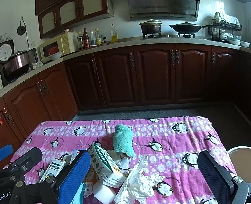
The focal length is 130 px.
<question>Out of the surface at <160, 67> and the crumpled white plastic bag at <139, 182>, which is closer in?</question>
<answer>the crumpled white plastic bag at <139, 182></answer>
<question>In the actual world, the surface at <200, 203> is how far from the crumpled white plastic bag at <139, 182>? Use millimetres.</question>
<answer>147 mm</answer>
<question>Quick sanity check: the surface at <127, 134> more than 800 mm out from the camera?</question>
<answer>no</answer>
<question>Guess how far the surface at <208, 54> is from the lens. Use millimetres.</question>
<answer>1068 mm</answer>
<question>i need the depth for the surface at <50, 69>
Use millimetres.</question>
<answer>1118 mm</answer>
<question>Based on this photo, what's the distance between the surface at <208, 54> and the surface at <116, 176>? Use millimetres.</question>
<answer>1366 mm</answer>
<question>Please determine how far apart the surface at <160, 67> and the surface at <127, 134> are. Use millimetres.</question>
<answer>1028 mm</answer>
